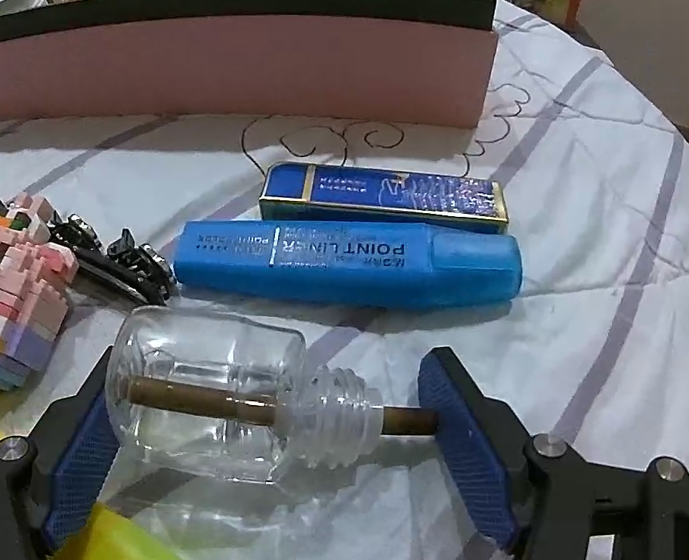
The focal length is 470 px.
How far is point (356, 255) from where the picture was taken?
0.425 feet

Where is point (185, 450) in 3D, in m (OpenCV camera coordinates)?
(-0.032, 0.036, 0.089)

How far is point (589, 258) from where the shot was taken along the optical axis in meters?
0.147

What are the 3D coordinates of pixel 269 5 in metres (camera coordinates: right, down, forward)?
(-0.025, -0.100, 0.147)

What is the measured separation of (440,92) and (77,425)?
17.0 cm

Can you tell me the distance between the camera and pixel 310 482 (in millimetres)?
104

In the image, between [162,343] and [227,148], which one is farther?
[227,148]

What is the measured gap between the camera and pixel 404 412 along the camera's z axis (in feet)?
0.334

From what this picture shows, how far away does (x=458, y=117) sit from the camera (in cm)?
18.5

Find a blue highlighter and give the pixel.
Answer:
[347, 262]

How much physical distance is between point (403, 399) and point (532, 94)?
0.567 feet

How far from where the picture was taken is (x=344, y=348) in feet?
0.414

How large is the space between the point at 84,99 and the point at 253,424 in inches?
6.80

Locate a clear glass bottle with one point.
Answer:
(232,397)

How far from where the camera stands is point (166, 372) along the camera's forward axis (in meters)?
0.090

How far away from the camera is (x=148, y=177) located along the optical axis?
0.160m

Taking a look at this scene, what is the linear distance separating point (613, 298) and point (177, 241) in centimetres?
14.6

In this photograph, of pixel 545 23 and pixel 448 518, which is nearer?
pixel 448 518

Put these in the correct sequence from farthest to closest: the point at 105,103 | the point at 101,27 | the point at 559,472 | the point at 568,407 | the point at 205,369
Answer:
1. the point at 105,103
2. the point at 101,27
3. the point at 568,407
4. the point at 205,369
5. the point at 559,472
